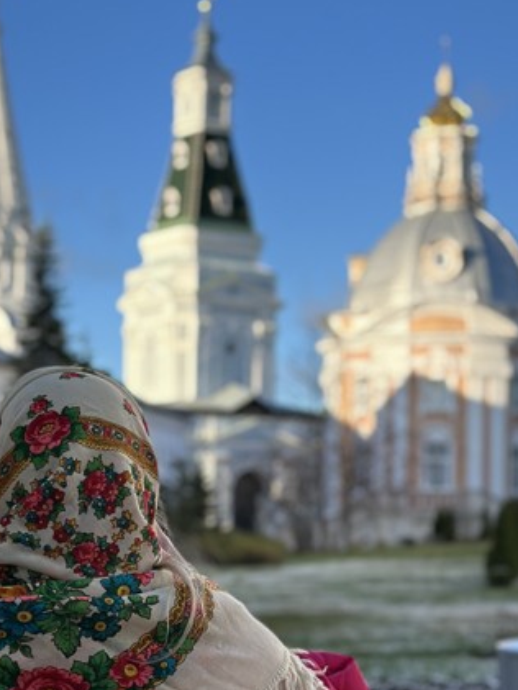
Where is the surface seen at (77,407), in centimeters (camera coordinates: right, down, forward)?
(-27, 9, 219)

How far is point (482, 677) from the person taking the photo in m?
13.2

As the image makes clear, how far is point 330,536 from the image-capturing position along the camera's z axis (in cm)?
5510

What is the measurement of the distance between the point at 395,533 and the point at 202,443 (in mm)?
13060

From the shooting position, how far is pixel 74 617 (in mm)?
2089

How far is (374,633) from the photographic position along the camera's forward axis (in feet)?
59.0

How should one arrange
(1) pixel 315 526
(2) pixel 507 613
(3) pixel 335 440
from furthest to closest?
(3) pixel 335 440 > (1) pixel 315 526 > (2) pixel 507 613

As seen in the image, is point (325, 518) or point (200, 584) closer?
point (200, 584)

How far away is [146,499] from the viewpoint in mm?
2208

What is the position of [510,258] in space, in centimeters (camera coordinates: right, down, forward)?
(1243, -427, 7351)

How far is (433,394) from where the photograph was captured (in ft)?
225

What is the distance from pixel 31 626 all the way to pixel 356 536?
191 feet

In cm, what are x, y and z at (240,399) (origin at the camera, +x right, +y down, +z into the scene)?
(-101, 291, 7936)

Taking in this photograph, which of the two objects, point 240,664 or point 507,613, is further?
point 507,613

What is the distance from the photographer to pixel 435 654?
15.3m

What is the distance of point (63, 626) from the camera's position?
2.09 metres

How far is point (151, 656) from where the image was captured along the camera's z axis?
2152mm

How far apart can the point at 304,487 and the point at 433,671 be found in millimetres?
41919

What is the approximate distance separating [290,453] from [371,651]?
50.2m

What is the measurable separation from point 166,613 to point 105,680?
0.43 ft

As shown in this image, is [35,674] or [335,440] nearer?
[35,674]

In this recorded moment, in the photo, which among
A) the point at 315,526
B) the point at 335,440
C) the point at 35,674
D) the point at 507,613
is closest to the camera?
the point at 35,674

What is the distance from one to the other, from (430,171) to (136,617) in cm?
7782
